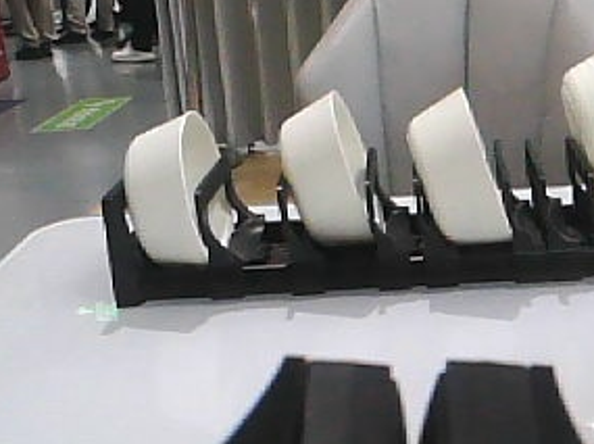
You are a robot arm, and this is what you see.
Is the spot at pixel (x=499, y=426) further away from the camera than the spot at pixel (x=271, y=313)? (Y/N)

N.

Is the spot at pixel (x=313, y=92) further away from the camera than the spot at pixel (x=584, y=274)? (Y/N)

Y.

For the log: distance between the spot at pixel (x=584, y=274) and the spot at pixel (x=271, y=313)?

217 millimeters.

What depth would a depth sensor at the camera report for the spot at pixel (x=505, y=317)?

650 millimeters.

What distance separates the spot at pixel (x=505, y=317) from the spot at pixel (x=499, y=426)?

556 millimeters.

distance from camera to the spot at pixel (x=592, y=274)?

690 millimeters.

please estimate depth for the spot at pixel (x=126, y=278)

730 millimeters.

